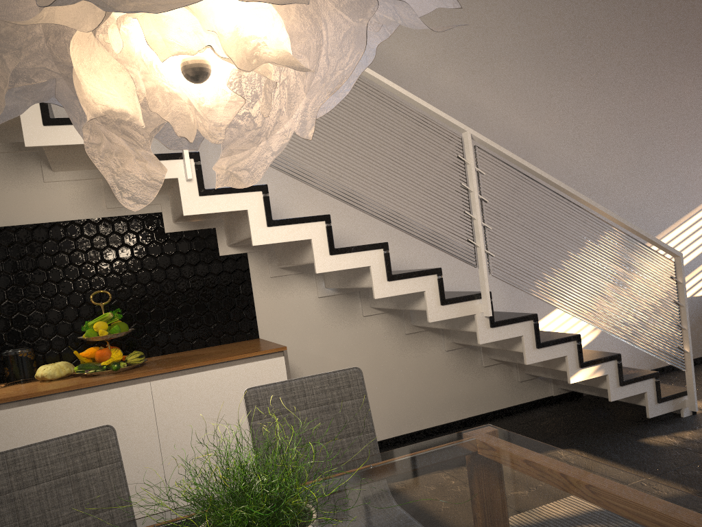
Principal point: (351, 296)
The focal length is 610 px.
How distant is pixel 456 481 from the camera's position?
1.52 metres

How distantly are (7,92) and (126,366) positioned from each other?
2.11 m

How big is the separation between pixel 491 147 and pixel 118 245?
2151 millimetres

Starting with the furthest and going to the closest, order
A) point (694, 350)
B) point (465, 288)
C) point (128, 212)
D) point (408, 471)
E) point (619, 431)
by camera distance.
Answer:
point (694, 350)
point (465, 288)
point (619, 431)
point (128, 212)
point (408, 471)

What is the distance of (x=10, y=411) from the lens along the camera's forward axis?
8.94 ft

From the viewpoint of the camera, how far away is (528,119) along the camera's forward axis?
14.9 feet

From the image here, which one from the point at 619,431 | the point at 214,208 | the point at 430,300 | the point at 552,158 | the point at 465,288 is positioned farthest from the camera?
the point at 552,158

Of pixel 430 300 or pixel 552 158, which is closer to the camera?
pixel 430 300

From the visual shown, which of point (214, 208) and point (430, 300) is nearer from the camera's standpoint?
point (214, 208)

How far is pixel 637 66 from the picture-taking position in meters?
4.94

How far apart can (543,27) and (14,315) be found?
4.11 meters

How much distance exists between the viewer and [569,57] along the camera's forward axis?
15.3ft

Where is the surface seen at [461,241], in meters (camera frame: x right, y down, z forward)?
(0.59, -0.29, 3.22)

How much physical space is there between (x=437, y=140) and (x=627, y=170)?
98.9 inches

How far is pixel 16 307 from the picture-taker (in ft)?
10.7

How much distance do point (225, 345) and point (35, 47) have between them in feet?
8.65

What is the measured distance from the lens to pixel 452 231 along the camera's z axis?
3195 mm

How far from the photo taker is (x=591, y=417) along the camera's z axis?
4175 millimetres

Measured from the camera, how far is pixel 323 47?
3.73 feet

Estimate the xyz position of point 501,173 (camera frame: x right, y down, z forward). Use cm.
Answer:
(82, -67, 331)

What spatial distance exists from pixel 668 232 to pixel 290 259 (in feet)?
11.2

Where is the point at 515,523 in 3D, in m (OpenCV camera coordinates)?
(0.34, 0.47, 1.26)

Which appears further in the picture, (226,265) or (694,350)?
(694,350)
